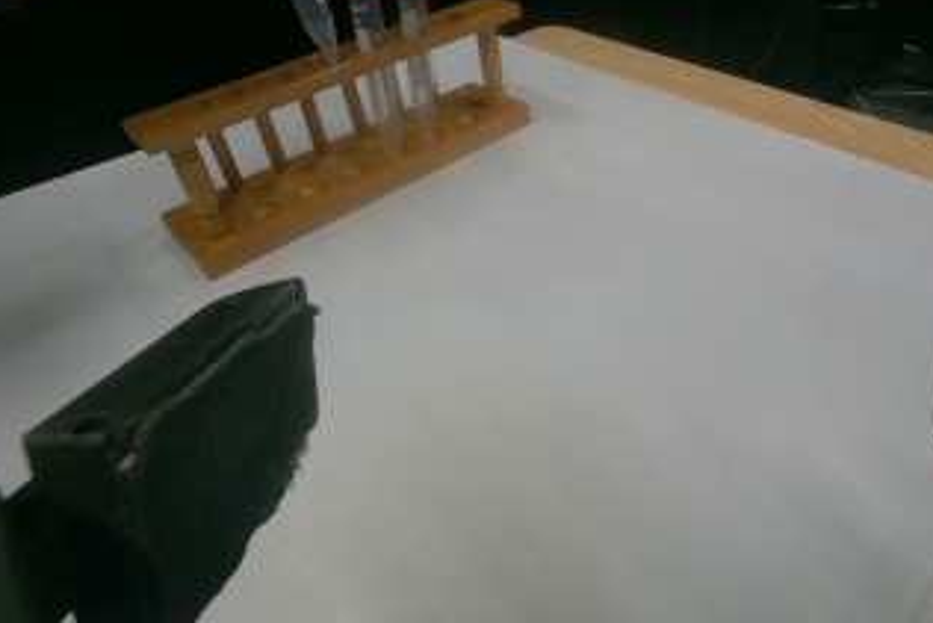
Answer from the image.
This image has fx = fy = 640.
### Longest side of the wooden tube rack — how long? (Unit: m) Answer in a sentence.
It's 0.215 m long.

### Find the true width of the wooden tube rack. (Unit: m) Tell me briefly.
The wooden tube rack: about 0.087 m.

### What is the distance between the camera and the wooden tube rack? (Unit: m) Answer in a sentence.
The depth is 0.369 m.

